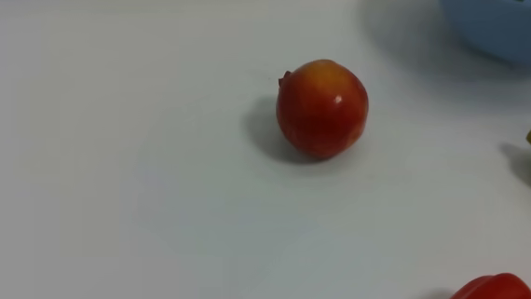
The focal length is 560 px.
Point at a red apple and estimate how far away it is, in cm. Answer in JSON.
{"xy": [321, 98], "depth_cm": 42.5}
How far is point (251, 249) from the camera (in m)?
0.41
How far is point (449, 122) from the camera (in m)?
0.49
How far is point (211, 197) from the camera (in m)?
0.44
